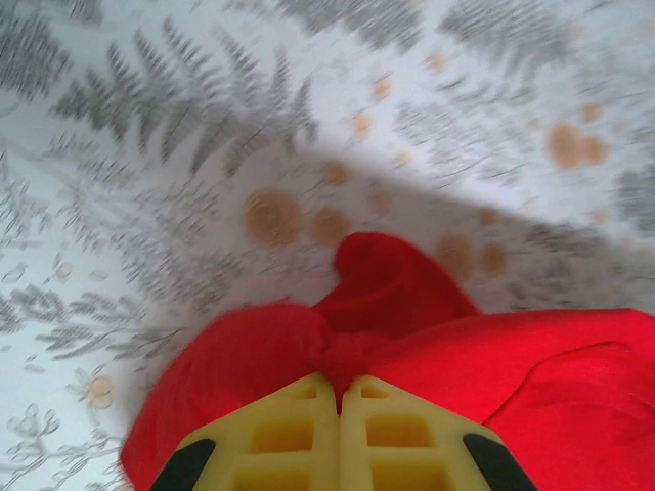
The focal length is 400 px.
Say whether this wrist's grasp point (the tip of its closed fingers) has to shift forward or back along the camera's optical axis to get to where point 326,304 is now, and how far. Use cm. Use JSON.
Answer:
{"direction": "forward", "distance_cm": 17.3}

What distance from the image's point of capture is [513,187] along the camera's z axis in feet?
1.135

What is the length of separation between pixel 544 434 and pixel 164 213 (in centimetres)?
26.5

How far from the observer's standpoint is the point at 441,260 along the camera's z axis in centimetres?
31.2

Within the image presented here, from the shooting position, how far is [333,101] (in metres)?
0.287

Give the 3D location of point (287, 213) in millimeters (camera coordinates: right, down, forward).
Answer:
(-29, -22, 268)

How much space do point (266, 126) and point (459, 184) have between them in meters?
0.161

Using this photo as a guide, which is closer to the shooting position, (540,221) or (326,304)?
(326,304)

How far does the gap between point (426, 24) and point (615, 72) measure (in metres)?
0.236

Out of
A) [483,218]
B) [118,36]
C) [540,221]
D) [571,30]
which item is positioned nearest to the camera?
[118,36]

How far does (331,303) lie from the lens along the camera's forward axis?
266 mm

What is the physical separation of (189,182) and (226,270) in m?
0.059

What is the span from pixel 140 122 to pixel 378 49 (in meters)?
0.182

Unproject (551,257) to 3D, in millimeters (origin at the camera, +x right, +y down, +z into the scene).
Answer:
(198, 10, 357)

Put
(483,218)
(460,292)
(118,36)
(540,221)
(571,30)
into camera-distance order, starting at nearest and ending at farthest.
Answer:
(118,36) < (460,292) < (483,218) < (540,221) < (571,30)

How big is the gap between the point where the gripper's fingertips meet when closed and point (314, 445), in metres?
0.031

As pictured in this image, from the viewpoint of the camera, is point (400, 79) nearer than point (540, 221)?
Yes

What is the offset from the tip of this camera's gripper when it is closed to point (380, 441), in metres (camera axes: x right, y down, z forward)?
(0.007, 0.001, -0.022)

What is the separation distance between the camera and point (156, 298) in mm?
234

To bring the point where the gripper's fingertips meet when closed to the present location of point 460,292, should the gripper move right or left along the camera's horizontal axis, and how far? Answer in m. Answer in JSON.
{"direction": "right", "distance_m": 0.093}

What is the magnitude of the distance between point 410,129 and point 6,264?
274mm

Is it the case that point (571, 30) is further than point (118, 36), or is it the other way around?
point (571, 30)

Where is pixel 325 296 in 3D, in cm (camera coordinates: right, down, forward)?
(-0.3, 3.4, 27.3)

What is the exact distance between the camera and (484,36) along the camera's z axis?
0.347 metres

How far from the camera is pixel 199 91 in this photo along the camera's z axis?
0.827 ft

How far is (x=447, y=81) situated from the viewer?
0.328 meters

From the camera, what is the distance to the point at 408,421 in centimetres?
7.1
